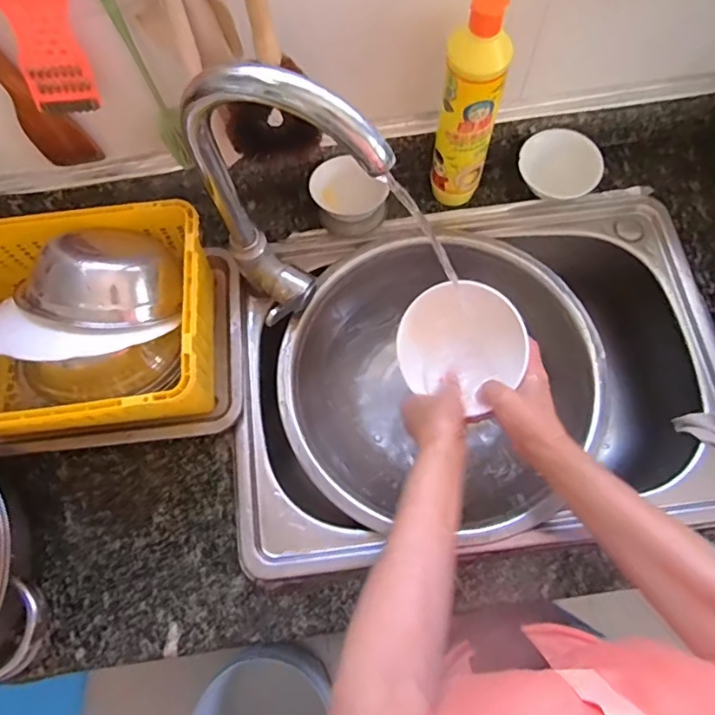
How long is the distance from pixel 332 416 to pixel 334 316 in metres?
0.121

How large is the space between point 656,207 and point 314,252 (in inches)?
16.17

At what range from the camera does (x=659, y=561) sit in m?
0.405

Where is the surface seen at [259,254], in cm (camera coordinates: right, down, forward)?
(-10.4, -11.0, 56.5)

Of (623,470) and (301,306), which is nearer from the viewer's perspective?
(301,306)

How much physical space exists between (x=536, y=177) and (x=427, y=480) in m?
0.384

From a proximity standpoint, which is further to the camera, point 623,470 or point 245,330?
point 623,470

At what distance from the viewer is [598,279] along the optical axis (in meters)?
0.713

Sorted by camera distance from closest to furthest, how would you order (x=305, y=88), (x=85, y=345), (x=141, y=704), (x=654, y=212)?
(x=305, y=88)
(x=85, y=345)
(x=654, y=212)
(x=141, y=704)

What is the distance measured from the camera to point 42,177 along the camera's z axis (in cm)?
61.4

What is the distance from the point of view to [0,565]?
1.553ft

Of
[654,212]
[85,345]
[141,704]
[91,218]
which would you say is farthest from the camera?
[141,704]

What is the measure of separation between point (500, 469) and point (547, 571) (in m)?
0.132

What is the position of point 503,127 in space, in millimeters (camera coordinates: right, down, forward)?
(173, -274, 630)

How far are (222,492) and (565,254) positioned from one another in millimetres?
525

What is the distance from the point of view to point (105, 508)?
0.573 m

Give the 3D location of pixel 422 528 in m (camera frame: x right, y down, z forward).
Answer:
(0.051, 0.136, 0.428)

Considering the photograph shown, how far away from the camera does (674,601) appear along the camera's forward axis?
0.397 metres

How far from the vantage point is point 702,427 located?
1.829 feet

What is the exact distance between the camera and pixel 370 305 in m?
0.671

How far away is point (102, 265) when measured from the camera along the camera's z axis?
499 mm

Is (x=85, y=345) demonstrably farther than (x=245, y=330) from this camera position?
No

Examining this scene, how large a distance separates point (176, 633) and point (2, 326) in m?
0.333
